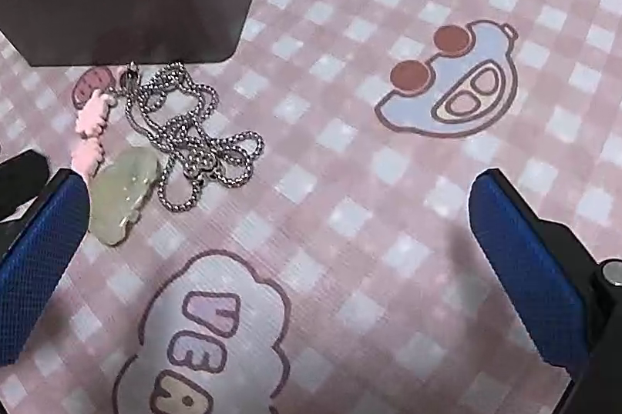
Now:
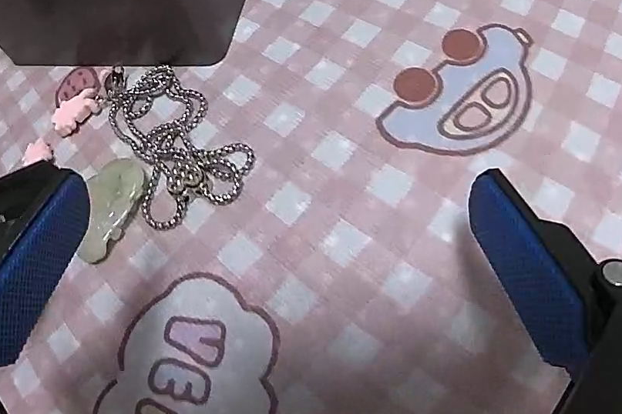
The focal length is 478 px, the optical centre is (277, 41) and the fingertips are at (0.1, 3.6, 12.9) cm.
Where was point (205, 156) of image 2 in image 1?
[217, 143]
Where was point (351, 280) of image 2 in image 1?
[356, 252]
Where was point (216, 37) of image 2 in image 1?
[225, 36]
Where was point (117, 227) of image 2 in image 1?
[134, 210]
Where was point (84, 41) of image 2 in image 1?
[99, 42]
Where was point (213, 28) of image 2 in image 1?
[223, 28]
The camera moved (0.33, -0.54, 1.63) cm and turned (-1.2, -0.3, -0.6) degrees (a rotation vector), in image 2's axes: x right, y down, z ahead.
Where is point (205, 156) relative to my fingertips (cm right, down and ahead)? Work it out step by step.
Match in image 1: (217, 143)
Lens distortion: small
Without the rotation = (217, 143) rotated by (1.2, 0.3, 0.6) degrees = (219, 132)
Parallax in y = 132 - 156 = -24 px
Pixels from centre = 132 - 41 = 91 px
Depth = (focal length * move down - pixels from centre * move ahead) / parallax = (478 * (-0.54) - 91 * 1.63) / (-24) = (-258.12 - 148.33) / (-24) = -406.45 / (-24) = 16.9 cm
Right of the camera = (x - centre x) * depth / focal length = (205 - 277) * 16.9 / 478 = -2.5 cm
Down from the camera = (y - centre y) * depth / focal length = (156 - 41) * 16.9 / 478 = 4.1 cm
Offset = (right, down, depth) - fingertips = (-2.5, 4.1, 16.9) - (0.1, 3.6, 12.9) = (-2.6, 0.5, 4.0) cm
Between the fingers? no
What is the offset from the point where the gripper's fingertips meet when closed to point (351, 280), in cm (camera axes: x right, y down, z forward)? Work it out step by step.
Match in image 1: (356, 252)
Lens distortion: too large to triangulate
Estimated depth ≈ 13.0 cm
Right of the camera ≈ 2.3 cm
Down from the camera ≈ 7.2 cm
Offset = (right, down, depth) - fingertips = (2.3, 7.2, 13.0) - (0.1, 3.6, 12.9) = (2.2, 3.6, 0.1) cm
Between the fingers? no
